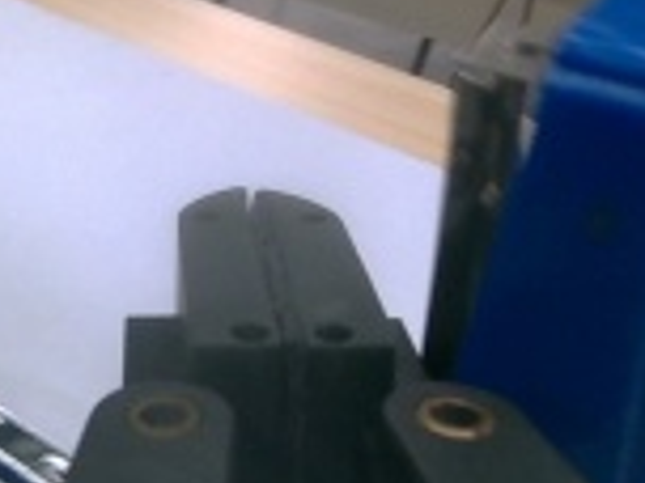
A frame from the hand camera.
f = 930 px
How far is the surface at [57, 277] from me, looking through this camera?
Somewhere near 230 mm.

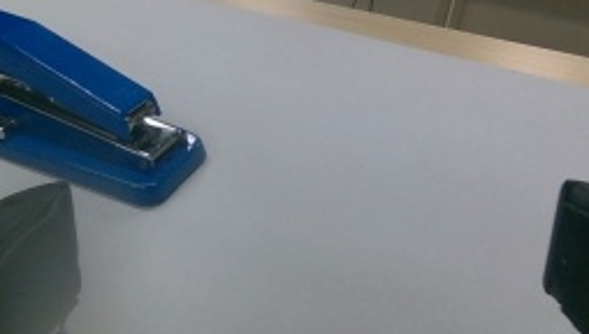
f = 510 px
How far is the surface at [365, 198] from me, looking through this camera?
Somewhere near 233 mm.

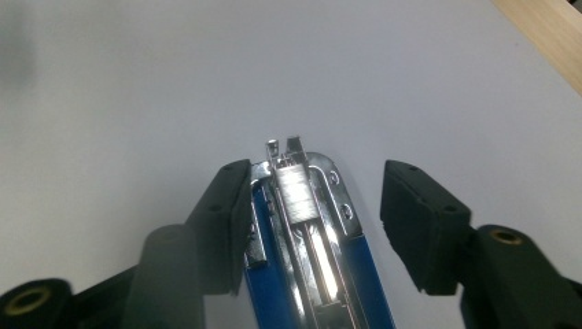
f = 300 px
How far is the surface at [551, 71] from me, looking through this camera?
Somewhere near 200 mm.

